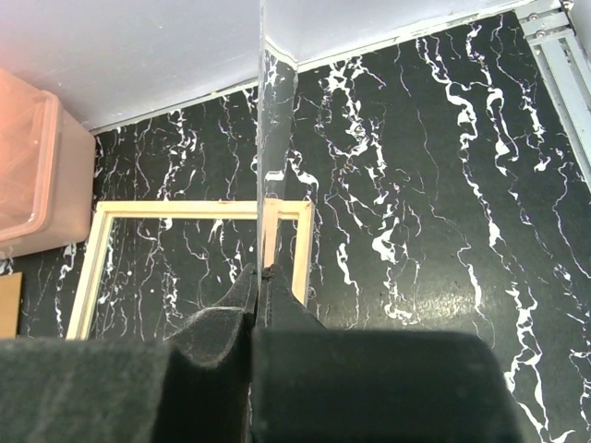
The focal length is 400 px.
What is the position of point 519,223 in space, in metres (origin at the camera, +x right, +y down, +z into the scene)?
(0.259, 0.003, 0.469)

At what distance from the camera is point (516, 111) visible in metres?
0.509

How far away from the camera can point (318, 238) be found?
0.520 meters

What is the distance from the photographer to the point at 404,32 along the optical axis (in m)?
0.579

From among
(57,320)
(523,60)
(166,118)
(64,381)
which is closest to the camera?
(64,381)

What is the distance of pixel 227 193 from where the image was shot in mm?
573

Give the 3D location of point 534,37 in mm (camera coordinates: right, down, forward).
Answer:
(315, -244, 537)

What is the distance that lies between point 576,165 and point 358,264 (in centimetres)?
27.7

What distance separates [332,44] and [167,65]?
0.245m

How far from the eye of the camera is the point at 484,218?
0.480 m

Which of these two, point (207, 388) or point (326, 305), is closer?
point (207, 388)

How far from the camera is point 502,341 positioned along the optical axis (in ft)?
1.432

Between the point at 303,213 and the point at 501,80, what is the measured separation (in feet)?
1.016

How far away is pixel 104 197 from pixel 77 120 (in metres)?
0.126

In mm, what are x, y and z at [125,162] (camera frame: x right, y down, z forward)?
(-275, -94, 636)

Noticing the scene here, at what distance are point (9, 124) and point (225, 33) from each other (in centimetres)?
30.2

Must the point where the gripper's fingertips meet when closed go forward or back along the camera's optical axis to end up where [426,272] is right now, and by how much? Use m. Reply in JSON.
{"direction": "forward", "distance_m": 0.328}

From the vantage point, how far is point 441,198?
1.633ft

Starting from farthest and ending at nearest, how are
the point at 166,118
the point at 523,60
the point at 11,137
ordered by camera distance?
the point at 166,118 > the point at 523,60 > the point at 11,137

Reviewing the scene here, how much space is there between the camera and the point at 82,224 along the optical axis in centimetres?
59.3

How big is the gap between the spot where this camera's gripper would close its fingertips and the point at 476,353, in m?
0.119

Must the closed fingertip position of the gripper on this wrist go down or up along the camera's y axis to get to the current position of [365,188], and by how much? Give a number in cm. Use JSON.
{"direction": "up", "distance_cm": 6.2}

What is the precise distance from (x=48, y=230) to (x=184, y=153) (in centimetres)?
21.8

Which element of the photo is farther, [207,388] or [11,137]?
[11,137]

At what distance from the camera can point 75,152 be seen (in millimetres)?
593

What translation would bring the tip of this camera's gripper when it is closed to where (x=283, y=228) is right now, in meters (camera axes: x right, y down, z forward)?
(-0.004, -0.010, 0.385)

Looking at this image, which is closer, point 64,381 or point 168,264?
point 64,381
